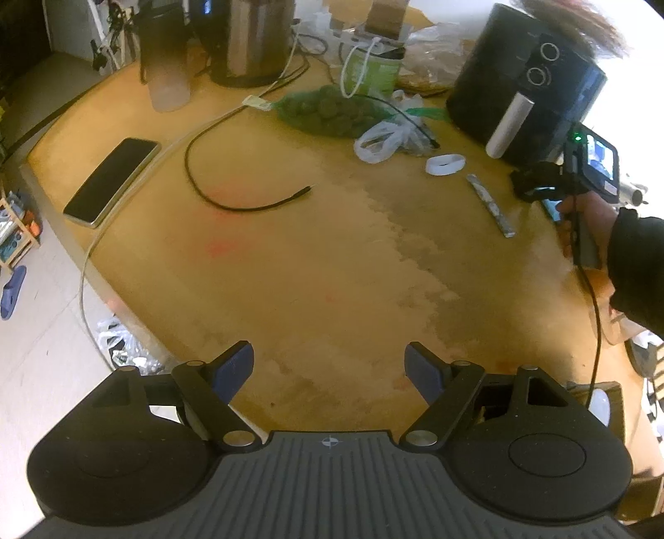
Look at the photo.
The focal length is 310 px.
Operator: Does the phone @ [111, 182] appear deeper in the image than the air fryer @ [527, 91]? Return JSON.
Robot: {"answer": false}
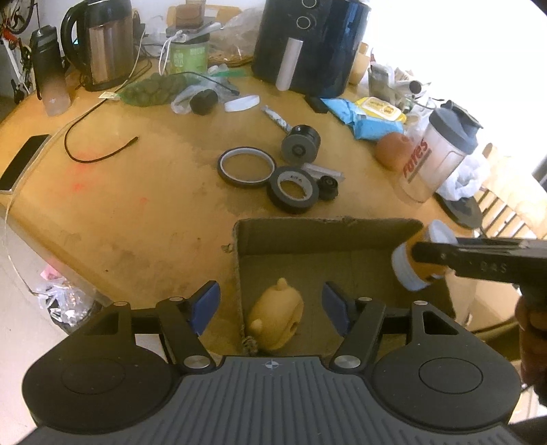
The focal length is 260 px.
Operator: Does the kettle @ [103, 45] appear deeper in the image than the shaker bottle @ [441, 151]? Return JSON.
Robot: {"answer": true}
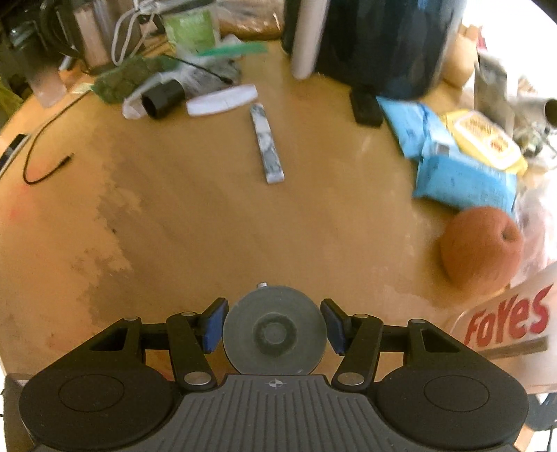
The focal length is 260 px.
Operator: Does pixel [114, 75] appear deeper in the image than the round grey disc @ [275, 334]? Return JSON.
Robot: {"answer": true}
